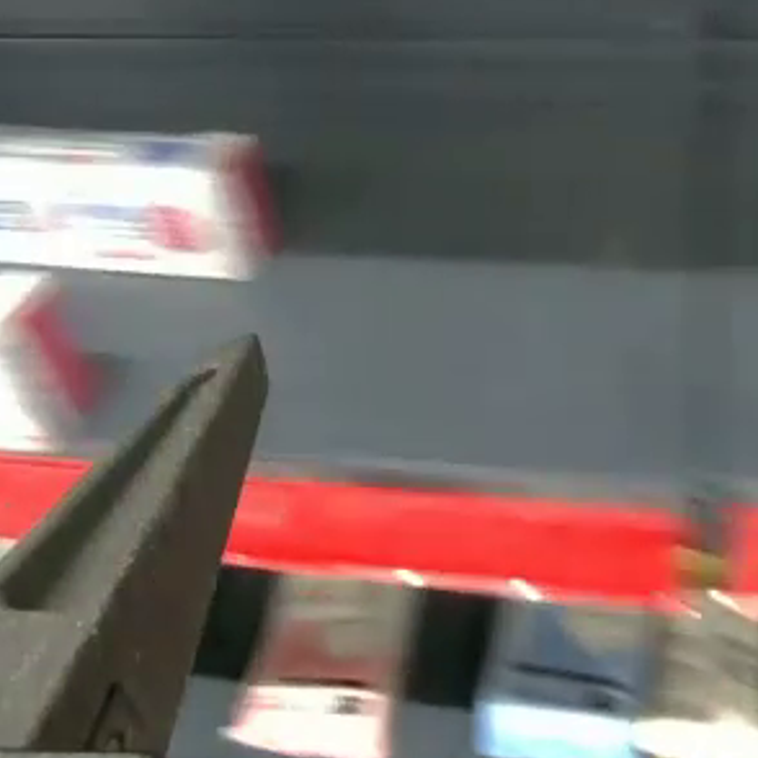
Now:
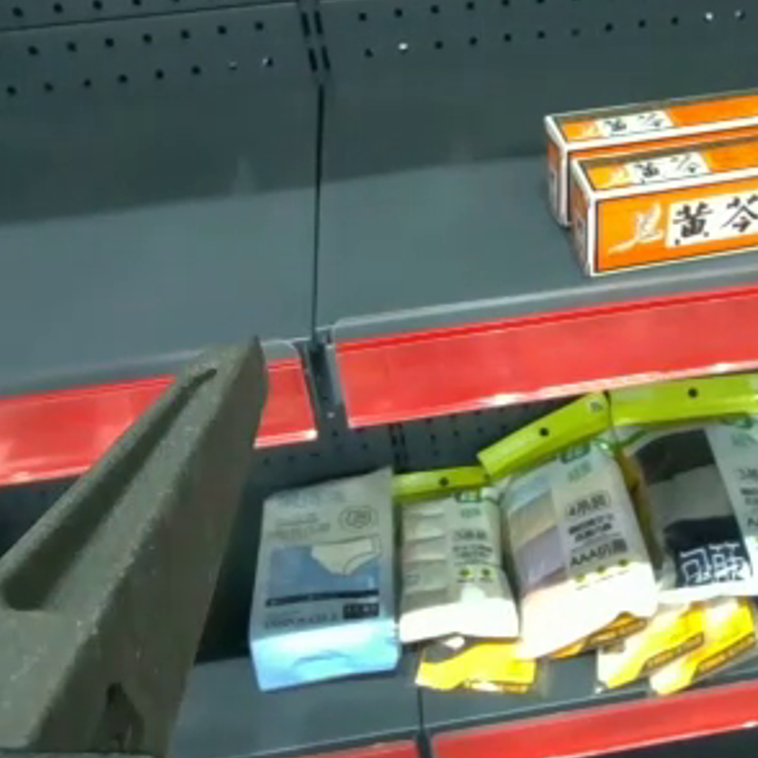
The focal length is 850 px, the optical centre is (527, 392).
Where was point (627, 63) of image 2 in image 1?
out of view
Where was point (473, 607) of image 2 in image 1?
[728, 734]
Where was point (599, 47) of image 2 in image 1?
out of view
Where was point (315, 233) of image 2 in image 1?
[715, 338]
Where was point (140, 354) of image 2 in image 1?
[510, 465]
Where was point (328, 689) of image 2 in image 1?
out of view
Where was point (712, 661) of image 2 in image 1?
out of view
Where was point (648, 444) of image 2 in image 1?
out of view
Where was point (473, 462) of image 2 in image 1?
hidden
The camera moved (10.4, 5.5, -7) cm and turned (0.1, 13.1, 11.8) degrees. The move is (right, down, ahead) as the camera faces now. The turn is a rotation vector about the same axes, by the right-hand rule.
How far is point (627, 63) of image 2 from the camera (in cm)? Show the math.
Same point in image 1: out of view, so can't triangulate
Depth by eye ≈ 59.7 cm
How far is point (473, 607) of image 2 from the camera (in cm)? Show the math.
Same point in image 1: (728, 734)
Lens distortion: small
Without the rotation = (728, 734) rotated by (-0.1, -13.1, -11.8) degrees = (594, 696)
Parallax in x = 594 - 473 = 121 px
Pixels from centre = 594 - 527 = 67 px
Depth = (focal length · move right - pixels from centre · move ahead) / parallax = (850 · 10.4 - 67 · (-7)) / 121 = (8840 - (-469)) / 121 = 9309 / 121 = 76.9 cm
